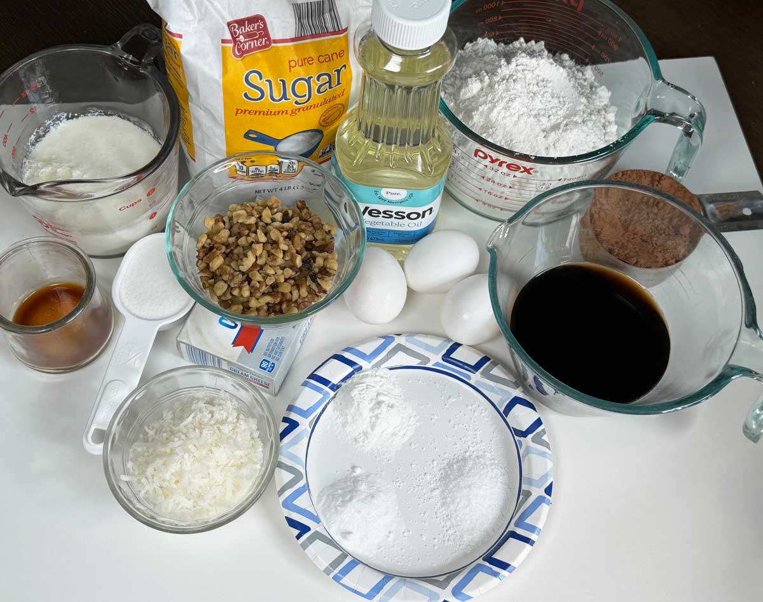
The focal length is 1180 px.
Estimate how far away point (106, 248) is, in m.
0.800
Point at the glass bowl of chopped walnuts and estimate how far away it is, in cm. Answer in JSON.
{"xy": [266, 239], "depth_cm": 75.5}
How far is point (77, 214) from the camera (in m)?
0.767
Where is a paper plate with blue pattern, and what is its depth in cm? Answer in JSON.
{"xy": [470, 380], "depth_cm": 77.7}
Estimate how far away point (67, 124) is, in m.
0.809
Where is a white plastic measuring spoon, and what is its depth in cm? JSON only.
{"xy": [125, 357], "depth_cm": 75.4}
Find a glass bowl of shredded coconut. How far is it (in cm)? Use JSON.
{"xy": [190, 450], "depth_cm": 70.9}
